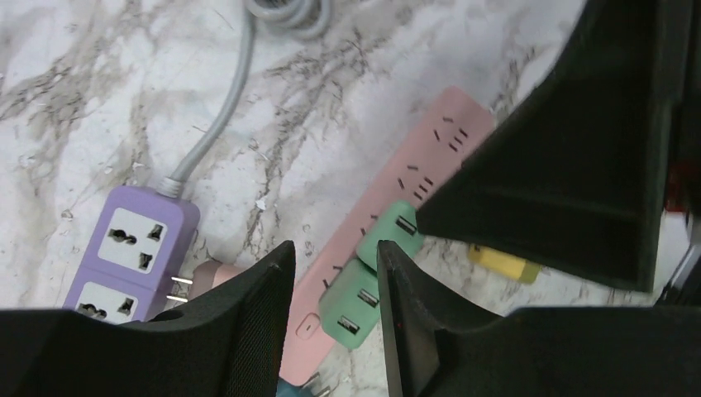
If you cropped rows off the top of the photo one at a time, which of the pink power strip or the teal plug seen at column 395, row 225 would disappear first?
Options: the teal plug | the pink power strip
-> the pink power strip
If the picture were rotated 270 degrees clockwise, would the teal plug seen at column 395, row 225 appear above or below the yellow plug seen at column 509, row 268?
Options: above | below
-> below
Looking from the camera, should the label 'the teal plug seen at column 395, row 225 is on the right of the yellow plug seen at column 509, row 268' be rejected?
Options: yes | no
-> yes
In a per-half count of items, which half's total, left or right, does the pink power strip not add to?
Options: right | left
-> left
